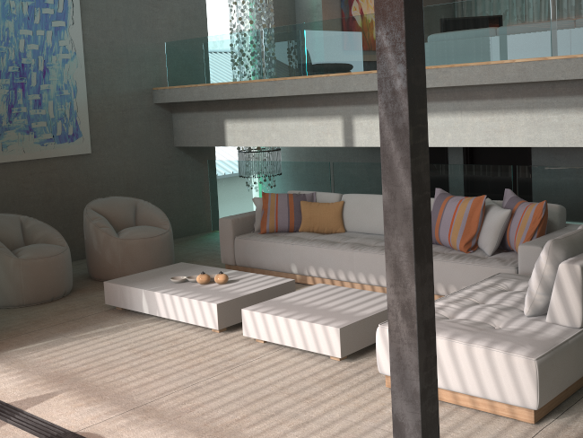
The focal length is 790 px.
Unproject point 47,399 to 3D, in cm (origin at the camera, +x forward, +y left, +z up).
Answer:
(490, 150, -111)

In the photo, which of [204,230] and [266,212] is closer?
[266,212]

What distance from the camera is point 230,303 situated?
20.0 ft

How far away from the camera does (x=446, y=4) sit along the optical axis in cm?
726

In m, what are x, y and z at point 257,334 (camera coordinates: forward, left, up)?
(5.74, 0.24, -0.82)

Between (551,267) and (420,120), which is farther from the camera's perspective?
(551,267)

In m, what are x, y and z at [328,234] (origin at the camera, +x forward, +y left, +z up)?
(7.94, -0.37, -0.15)

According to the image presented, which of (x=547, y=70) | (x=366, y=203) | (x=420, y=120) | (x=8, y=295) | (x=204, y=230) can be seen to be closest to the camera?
(x=420, y=120)

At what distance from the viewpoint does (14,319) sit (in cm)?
677

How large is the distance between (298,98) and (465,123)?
2072 mm

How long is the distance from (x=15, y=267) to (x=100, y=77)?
3037 mm

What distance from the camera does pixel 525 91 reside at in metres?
7.00

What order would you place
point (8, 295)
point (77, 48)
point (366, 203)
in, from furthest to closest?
point (77, 48), point (366, 203), point (8, 295)

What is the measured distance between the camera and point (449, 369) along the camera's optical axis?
14.6 ft

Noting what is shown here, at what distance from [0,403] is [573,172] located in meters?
5.25

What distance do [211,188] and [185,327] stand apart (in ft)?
14.7

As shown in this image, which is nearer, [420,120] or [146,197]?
[420,120]

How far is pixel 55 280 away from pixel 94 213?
1.10m

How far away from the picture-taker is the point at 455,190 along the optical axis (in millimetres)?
8192

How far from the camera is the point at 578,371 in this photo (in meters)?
4.50

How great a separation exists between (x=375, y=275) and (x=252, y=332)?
1522 millimetres

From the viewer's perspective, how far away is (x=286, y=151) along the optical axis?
11.2 m

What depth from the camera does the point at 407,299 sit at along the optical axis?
282cm
